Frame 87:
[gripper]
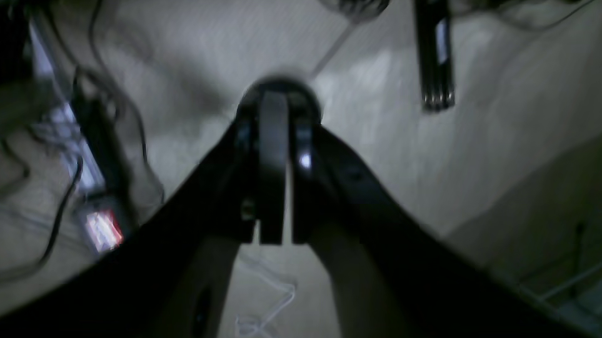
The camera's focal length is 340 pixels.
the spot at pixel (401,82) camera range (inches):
37.3
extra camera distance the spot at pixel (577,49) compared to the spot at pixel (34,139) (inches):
19.0
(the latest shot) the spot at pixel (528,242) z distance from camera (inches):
55.7
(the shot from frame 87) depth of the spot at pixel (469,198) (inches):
47.4
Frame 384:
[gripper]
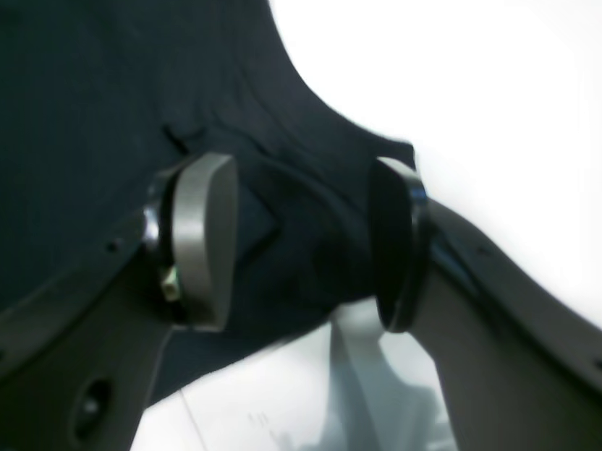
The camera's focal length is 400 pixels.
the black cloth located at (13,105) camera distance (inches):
10.4
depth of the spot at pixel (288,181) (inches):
8.5
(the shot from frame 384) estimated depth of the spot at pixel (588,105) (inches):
7.3
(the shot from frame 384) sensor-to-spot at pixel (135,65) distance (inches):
10.1
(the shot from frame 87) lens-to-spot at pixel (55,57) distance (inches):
25.1
